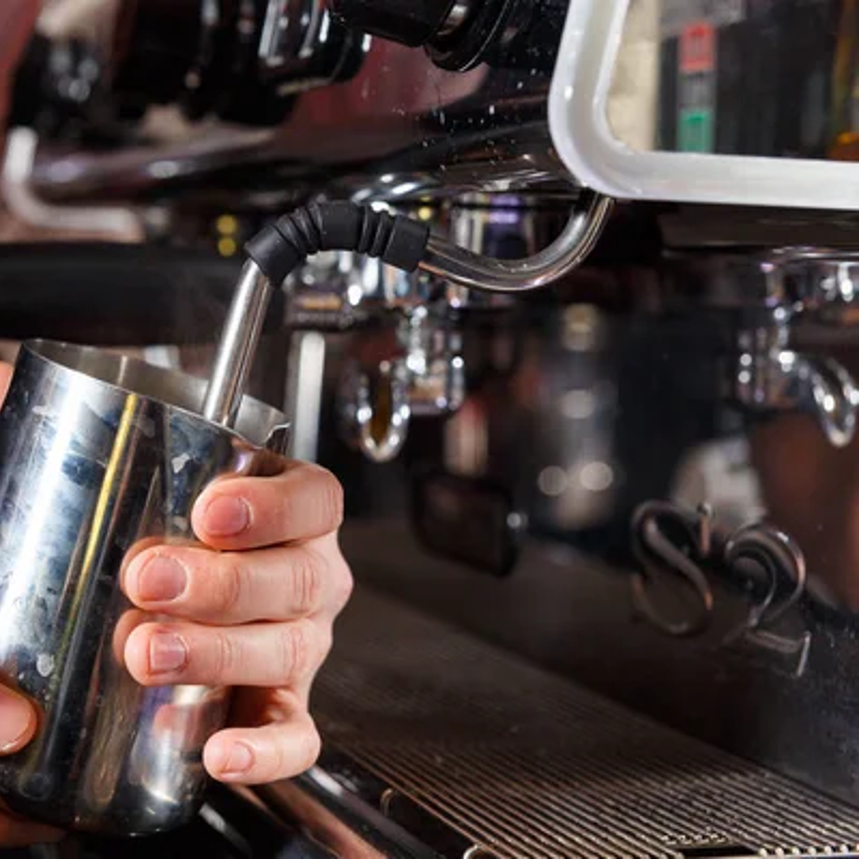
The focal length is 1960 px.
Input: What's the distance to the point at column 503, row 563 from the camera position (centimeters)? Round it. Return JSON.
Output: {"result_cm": 70}
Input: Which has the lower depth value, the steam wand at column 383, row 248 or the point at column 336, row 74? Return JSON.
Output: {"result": "steam wand at column 383, row 248"}
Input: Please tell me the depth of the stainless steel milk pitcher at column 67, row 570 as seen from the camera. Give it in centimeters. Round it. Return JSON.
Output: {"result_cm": 46}
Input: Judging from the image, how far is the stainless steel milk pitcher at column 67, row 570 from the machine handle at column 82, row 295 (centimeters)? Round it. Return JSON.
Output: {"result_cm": 16}
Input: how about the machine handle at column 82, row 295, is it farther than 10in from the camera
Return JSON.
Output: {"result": true}
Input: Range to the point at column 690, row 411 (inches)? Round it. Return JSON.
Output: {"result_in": 26}
